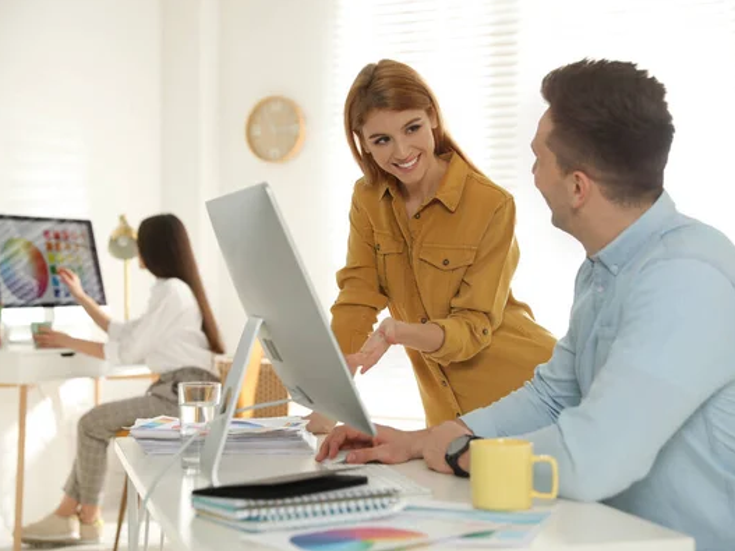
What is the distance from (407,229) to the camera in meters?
2.46

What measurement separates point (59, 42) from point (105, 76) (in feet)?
0.97

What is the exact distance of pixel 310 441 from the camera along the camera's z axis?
75.4 inches

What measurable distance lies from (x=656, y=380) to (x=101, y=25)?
4.33 m

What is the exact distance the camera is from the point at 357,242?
2.51m

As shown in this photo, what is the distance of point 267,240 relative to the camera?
1.41m

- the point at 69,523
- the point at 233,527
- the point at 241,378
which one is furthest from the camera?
the point at 69,523

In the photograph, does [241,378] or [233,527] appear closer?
[233,527]

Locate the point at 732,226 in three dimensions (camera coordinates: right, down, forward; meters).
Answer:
(1.58, -0.21, 4.55)

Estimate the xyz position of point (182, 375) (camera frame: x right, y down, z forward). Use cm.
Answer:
(-73, 39, 414)

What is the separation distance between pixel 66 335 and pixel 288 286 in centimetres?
313

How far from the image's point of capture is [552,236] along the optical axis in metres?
4.86

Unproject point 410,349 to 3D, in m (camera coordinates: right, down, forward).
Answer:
(0.10, 0.17, 2.44)

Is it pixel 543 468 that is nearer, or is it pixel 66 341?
pixel 543 468

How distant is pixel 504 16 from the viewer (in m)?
4.96

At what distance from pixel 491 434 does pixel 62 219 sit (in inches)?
132

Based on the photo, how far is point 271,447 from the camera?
1.83 m

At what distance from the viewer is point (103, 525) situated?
4.40 metres

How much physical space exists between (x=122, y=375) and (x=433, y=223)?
8.22 ft

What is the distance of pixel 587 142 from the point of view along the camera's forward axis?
1549 mm

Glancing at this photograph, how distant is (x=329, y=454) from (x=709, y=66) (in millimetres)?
3442

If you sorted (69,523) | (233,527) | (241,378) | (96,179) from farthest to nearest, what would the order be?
(96,179) → (69,523) → (241,378) → (233,527)
